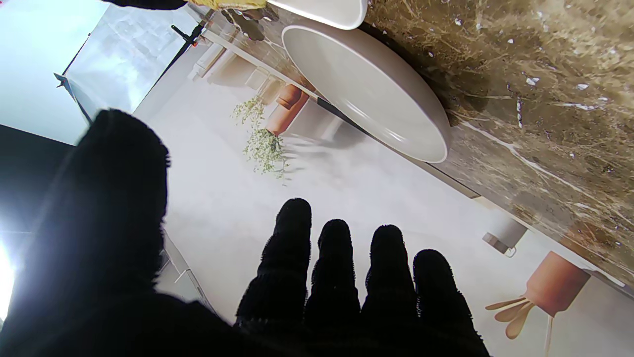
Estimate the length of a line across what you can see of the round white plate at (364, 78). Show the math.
True span ≈ 19.5 cm
Edges: (295, 23), (448, 146)
Span in pixels = √((448 - 295)² + (146 - 23)²) = 196 px
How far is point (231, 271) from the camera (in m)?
0.762
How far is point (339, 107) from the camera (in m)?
0.469
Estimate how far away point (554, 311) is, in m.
0.491
